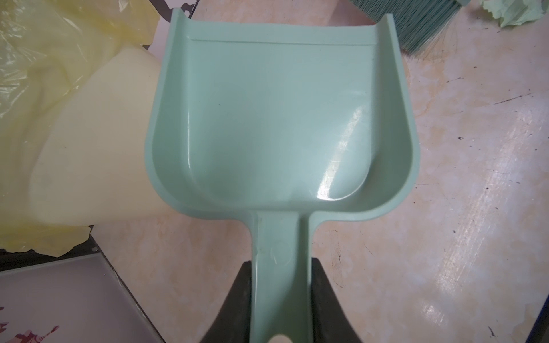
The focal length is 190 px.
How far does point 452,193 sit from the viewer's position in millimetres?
233

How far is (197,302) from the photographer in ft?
1.10

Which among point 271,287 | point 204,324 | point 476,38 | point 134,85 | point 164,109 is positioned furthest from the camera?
point 204,324

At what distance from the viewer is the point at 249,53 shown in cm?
13.2

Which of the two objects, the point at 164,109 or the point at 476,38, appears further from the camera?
the point at 476,38

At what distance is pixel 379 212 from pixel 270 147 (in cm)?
7.0

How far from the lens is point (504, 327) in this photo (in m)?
0.20

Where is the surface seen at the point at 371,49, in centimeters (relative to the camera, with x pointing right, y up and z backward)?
(6.5, 7.4, -13.2)

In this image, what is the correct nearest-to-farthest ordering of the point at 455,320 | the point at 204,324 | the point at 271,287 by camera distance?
the point at 271,287, the point at 455,320, the point at 204,324

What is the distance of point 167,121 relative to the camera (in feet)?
0.36

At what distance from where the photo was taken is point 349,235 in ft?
0.87

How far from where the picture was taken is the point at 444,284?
0.22m

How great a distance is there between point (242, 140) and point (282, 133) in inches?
1.05

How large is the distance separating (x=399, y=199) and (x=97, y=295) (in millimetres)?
613

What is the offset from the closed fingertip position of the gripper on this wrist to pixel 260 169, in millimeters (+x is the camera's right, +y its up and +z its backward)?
(-9, 48, -28)

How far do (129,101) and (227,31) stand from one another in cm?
9.6

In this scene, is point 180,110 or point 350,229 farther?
point 350,229

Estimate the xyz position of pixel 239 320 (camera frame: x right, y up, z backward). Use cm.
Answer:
(-1.3, -4.9, -6.5)

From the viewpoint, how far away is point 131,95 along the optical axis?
156mm

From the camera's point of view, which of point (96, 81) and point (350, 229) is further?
point (350, 229)

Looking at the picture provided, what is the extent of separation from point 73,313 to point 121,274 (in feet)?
0.29

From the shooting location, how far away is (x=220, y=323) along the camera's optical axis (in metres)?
0.06

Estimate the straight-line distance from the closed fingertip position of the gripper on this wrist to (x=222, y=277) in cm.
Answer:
28.0

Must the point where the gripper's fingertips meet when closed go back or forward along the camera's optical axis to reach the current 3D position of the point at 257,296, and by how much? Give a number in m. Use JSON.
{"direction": "back", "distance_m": 0.020}

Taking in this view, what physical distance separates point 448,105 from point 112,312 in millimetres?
695

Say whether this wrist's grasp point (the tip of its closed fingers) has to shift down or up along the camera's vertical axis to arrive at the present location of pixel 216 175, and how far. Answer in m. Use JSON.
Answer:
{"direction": "up", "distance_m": 0.044}

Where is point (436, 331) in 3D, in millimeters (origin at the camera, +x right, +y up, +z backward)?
(181, -177, -217)
